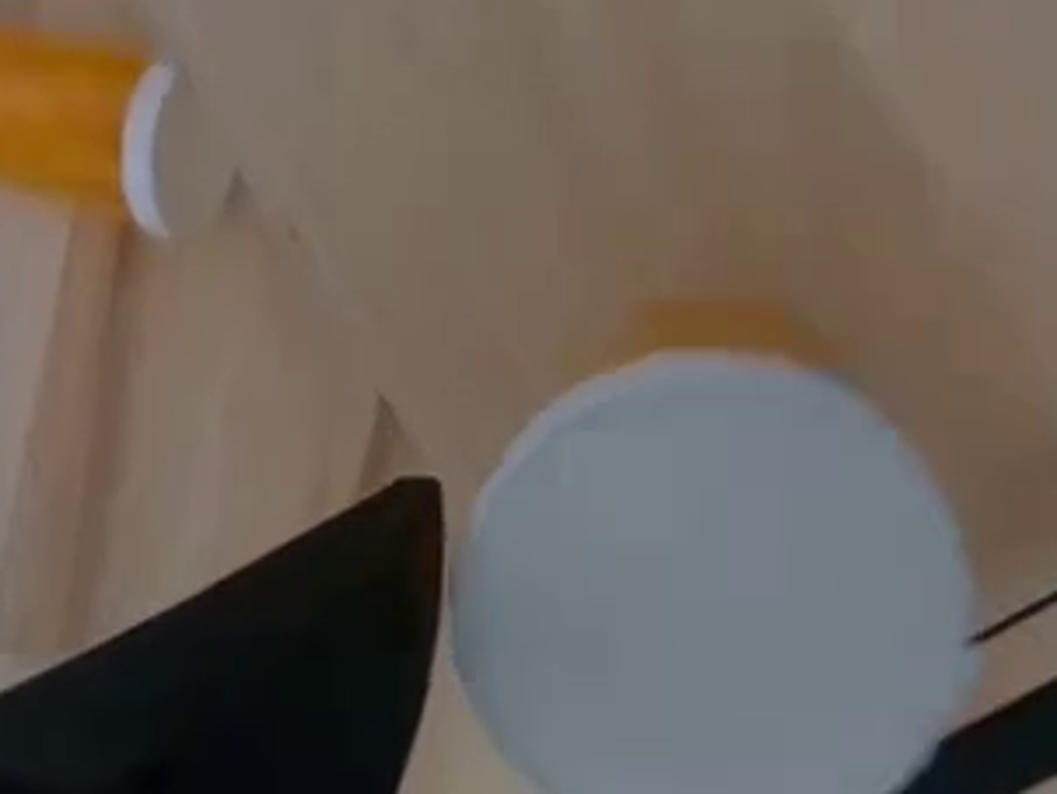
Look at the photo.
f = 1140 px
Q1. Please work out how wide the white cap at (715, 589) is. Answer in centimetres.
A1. 5 centimetres

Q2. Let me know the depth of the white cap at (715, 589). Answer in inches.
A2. 4 inches

